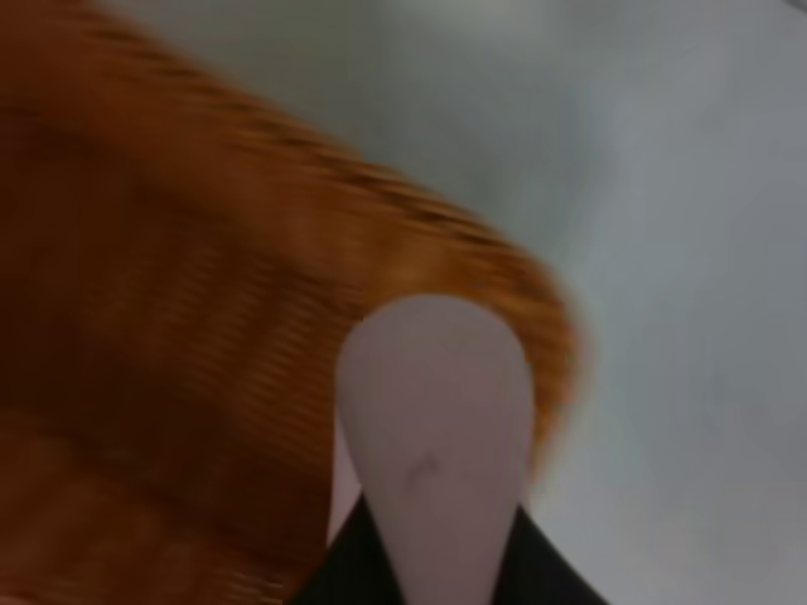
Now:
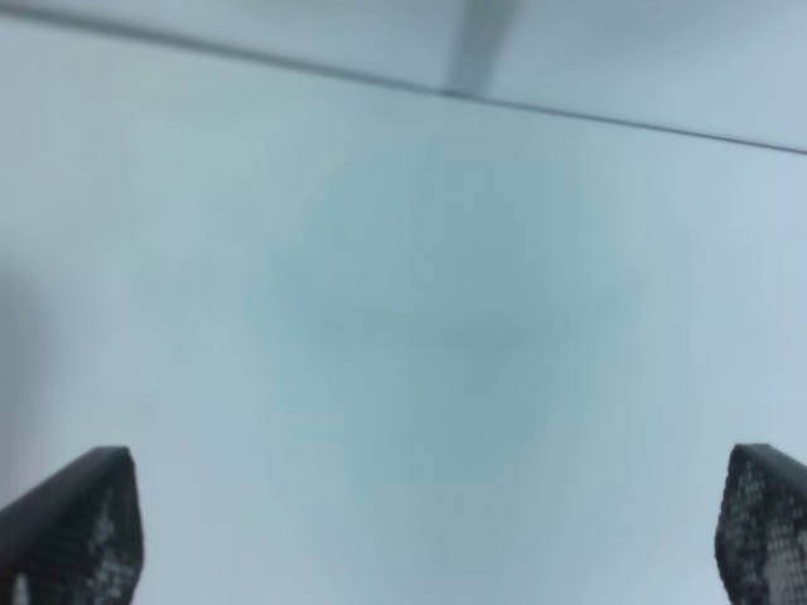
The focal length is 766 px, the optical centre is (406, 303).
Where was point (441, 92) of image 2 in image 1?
out of view
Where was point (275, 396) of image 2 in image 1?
[756, 282]
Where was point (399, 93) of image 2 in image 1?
out of view
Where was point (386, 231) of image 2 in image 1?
out of view
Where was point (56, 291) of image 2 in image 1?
[620, 126]
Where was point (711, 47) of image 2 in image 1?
out of view
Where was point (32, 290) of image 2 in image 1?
[603, 117]
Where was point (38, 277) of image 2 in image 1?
[612, 110]
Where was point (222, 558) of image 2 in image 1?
[663, 389]
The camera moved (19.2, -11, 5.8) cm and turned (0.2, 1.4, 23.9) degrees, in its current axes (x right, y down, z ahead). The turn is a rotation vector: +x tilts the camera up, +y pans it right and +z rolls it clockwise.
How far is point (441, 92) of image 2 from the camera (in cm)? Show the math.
In image 1: out of view, so can't triangulate
Depth by eye: about 32.0 cm
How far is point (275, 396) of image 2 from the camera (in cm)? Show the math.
In image 1: (756, 282)
Lens distortion: small
With the camera's turn undone = (756, 282) rotated by (-0.2, -1.4, -23.9) degrees = (697, 150)
Shift in x = 697 - 275 = 422 px
Pixels from centre = 697 - 406 = 291 px
Depth = (focal length * move right - pixels from centre * move ahead) / shift = (766 * 19.2 - 291 * 5.8) / 422 = (14707.2 - 1687.8) / 422 = 13019.4 / 422 = 30.9 cm
